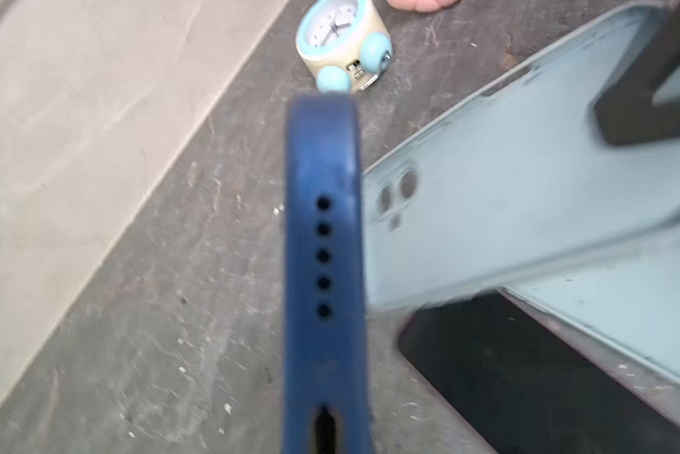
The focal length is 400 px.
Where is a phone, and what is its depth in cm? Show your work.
Location: (598, 453)
Edges: (496, 453), (589, 360)
Size in the image = √((589 − 496)² + (453 − 360)²) = 132 px
Actual size ≈ 6.9 cm
Distance = focal length × actual size / size in the image = 400 × 6.9 / 132 = 20.9 cm
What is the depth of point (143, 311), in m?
0.43
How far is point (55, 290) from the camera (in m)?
0.52
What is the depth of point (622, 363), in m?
0.22
